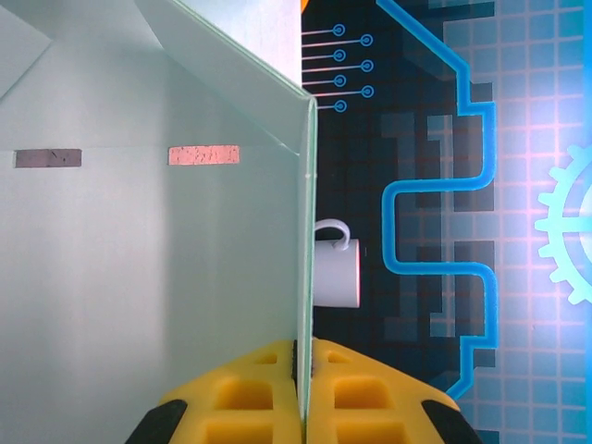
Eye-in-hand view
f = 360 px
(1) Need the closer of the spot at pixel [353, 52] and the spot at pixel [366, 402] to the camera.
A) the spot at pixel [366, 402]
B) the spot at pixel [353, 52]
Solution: A) the spot at pixel [366, 402]
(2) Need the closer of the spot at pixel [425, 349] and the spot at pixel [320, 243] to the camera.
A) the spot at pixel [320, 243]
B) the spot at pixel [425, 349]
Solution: A) the spot at pixel [320, 243]
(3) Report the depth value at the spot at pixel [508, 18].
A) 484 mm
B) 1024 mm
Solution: A) 484 mm
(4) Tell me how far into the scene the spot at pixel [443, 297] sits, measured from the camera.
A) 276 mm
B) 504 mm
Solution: B) 504 mm
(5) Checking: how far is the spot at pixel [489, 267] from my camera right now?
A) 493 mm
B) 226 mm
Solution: A) 493 mm
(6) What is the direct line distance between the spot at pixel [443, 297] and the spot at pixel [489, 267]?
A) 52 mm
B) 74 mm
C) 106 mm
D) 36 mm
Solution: B) 74 mm
